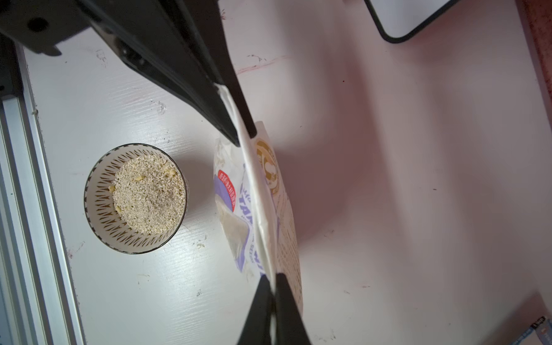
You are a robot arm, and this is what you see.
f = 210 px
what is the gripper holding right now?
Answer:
a mostly white bag
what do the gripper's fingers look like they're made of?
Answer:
they look like they're made of black plastic.
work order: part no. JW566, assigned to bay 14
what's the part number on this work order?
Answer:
JW566
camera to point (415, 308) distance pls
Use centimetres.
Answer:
30.0
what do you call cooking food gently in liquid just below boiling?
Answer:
simmering
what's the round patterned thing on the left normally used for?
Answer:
it's normally used for holding or serving food.
